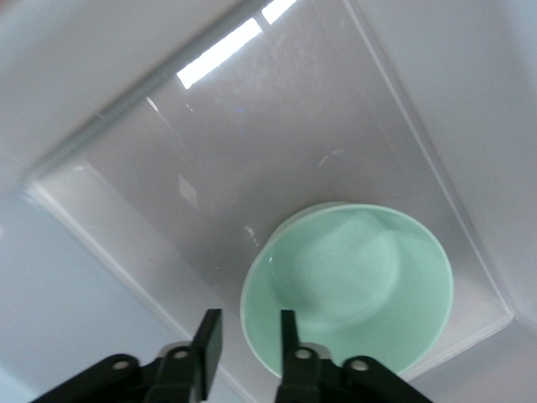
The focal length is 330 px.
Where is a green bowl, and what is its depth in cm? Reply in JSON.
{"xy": [357, 285], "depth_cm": 23.0}
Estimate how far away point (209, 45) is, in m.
0.176
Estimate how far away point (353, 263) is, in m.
0.224
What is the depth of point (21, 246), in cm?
20.1
